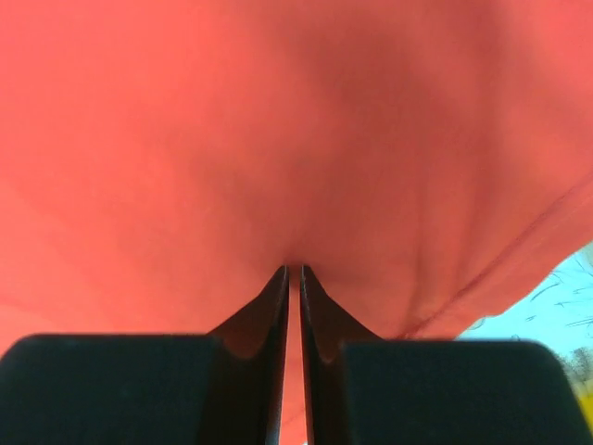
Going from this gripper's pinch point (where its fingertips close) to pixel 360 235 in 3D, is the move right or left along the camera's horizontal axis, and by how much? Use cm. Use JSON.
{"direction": "right", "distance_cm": 2.6}

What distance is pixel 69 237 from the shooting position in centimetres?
16.2

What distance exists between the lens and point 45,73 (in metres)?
0.128

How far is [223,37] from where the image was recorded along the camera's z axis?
0.377 feet

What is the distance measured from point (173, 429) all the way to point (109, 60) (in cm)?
13.1

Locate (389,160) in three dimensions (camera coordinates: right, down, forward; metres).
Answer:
(0.032, -0.023, 0.125)

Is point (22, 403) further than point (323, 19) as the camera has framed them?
No

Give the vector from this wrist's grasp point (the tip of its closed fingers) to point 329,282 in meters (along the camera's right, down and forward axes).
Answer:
(0.015, 0.004, 0.003)

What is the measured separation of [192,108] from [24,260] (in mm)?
119

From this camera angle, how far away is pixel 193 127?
0.130 metres

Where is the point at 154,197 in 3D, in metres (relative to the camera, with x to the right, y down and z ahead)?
(-0.057, -0.012, 0.146)

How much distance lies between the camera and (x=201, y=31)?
0.115m

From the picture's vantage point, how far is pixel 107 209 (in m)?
0.152

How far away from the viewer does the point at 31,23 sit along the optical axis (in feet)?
0.398

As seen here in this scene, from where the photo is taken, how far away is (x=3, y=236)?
0.167 meters

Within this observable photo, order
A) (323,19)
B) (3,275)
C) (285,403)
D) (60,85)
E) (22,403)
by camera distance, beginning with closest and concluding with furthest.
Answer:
1. (22,403)
2. (285,403)
3. (323,19)
4. (60,85)
5. (3,275)

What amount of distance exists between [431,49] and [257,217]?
82mm

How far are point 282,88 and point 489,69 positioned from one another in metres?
0.064

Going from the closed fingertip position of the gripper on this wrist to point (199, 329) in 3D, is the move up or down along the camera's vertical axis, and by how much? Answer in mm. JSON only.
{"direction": "down", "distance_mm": 31}

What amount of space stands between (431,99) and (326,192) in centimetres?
4.6

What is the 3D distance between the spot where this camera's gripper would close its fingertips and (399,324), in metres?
0.052

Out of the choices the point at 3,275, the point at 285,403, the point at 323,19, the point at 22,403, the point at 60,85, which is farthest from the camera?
the point at 3,275

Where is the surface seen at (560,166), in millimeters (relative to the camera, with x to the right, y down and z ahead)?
(87, -20, 118)

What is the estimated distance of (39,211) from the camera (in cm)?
15.8

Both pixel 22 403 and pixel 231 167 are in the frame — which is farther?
pixel 231 167

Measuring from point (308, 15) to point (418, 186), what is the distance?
6.6 centimetres

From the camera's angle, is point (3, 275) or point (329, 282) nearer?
point (329, 282)
